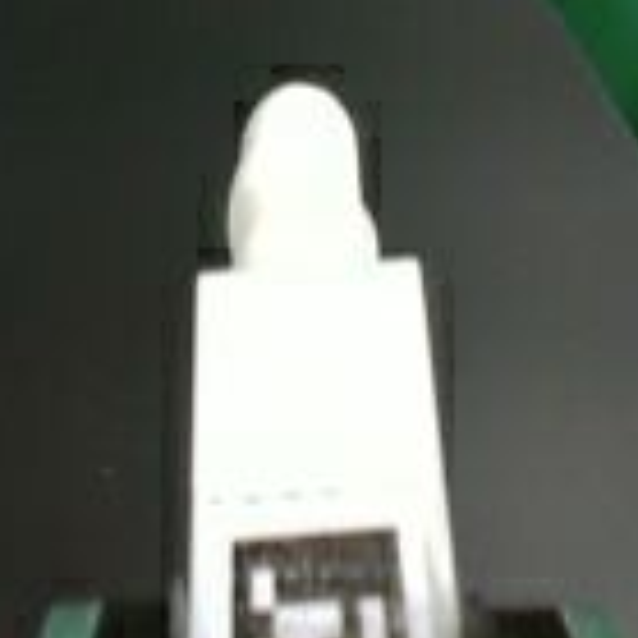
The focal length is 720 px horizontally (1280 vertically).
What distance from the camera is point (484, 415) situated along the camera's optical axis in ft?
0.69

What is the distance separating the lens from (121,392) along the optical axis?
20.6cm

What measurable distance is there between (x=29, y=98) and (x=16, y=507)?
0.295ft

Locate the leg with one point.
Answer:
(309, 415)

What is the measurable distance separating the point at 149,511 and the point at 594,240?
14.6 centimetres

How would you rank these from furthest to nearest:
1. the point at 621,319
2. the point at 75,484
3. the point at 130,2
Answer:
the point at 130,2 → the point at 621,319 → the point at 75,484

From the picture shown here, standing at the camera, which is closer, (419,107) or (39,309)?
(39,309)

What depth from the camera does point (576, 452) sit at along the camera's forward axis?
0.21m

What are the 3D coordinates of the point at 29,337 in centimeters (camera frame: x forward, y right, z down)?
(21.1, -8.6, 0.3)

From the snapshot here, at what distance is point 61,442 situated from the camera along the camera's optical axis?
199 millimetres

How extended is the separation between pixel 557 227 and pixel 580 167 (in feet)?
0.06

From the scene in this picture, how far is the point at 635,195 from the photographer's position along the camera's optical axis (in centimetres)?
24.4

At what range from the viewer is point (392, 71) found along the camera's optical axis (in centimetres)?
25.9

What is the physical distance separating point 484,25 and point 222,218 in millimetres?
109

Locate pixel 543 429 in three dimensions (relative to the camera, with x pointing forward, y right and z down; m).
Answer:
(0.211, 0.064, 0.017)

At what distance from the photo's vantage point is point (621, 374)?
0.719ft

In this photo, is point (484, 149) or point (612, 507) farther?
point (484, 149)

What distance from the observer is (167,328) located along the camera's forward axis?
0.705ft
